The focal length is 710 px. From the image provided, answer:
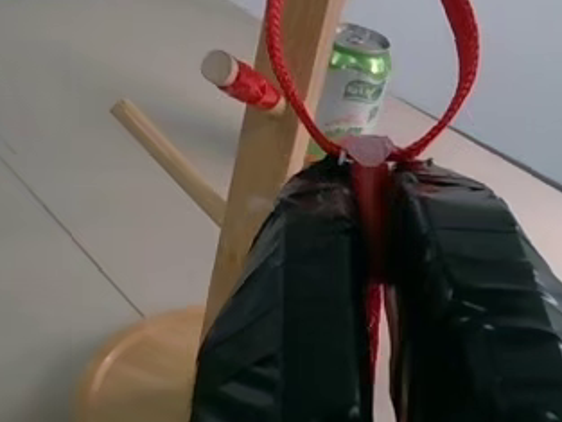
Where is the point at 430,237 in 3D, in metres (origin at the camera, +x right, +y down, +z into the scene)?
(0.015, 0.003, 0.072)

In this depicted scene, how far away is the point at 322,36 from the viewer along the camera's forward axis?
0.213m

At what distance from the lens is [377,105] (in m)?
0.501

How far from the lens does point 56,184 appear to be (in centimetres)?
48.2

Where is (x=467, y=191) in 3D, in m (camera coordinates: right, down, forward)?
(0.022, -0.002, 0.082)

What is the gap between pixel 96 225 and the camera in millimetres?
457

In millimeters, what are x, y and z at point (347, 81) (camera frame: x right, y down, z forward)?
(45, -88, 473)

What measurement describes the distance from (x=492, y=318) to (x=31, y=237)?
0.408 metres

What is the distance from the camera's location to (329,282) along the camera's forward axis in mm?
65

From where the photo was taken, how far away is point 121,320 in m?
0.393

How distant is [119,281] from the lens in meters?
0.419

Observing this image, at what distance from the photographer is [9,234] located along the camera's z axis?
431mm

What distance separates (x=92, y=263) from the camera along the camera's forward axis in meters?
0.428
